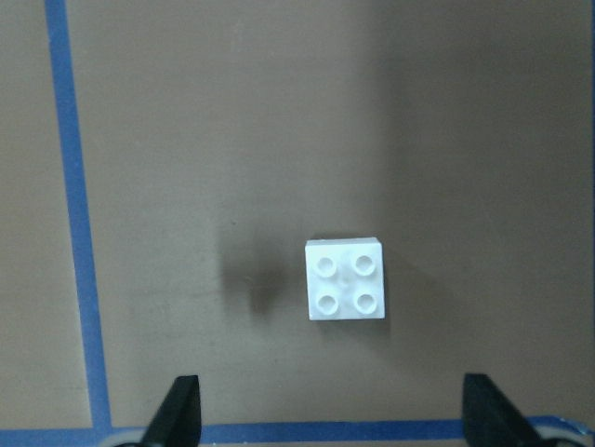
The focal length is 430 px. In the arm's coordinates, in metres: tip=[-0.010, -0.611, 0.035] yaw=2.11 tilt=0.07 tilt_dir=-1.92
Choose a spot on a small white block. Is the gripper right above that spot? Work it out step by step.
Small white block: pixel (344, 267)
Spot straight below the gripper: (331, 343)
Offset right in the image ~ 0.006 m
Offset up in the image ~ 0.039 m
Image right, in the arm's axes = (cos(yaw), sin(yaw)) = (cos(2.11), sin(2.11)) = (-0.513, 0.858)
Image up, in the arm's axes = (-sin(yaw), cos(yaw)) = (-0.858, -0.513)
Move = offset right * image right + offset up * image up = 0.006 * (-0.513, 0.858) + 0.039 * (-0.858, -0.513) = (-0.037, -0.015) m
Target = tip + move = (-0.010, -0.611) + (-0.037, -0.015) = (-0.047, -0.626) m
Distance to move = sqrt((-0.037)**2 + (-0.015)**2) = 0.040 m
Lined up (within 0.02 m)? 0.040 >= 0.02, so no
